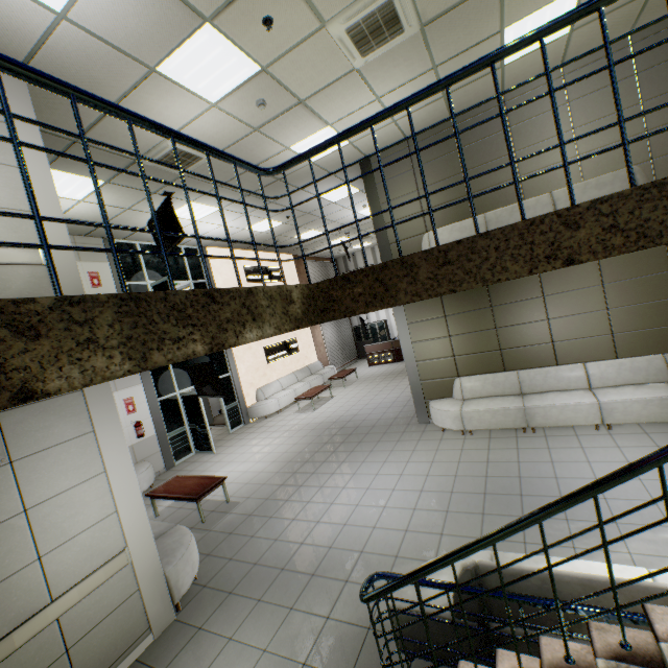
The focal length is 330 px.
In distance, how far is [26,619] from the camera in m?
3.06

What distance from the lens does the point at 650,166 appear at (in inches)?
235

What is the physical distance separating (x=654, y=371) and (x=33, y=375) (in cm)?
861

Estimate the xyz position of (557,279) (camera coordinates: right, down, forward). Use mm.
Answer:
(4580, -1121, 6832)

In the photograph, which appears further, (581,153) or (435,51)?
(581,153)

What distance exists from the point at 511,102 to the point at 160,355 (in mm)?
8346

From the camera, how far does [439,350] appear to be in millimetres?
8117

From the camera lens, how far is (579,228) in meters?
1.70

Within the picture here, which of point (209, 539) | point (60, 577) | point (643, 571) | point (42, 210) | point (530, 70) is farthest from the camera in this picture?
point (530, 70)

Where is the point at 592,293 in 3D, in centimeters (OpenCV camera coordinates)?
(512, -80, 662)

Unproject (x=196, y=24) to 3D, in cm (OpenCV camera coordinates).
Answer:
(-155, -350, 378)

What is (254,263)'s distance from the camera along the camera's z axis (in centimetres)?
1466

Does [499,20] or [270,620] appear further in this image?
[499,20]

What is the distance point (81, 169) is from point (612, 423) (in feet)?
34.8

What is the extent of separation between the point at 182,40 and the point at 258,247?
10.5 meters

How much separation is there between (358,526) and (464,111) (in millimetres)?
5327

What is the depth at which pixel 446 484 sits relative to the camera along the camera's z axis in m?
5.67

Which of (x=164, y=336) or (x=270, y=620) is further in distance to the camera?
(x=270, y=620)

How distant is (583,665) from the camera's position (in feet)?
6.51

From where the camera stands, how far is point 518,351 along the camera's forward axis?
24.2 ft

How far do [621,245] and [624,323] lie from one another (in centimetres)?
641

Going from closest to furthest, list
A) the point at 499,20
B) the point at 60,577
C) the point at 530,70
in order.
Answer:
1. the point at 60,577
2. the point at 499,20
3. the point at 530,70

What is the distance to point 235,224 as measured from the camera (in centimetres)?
1076
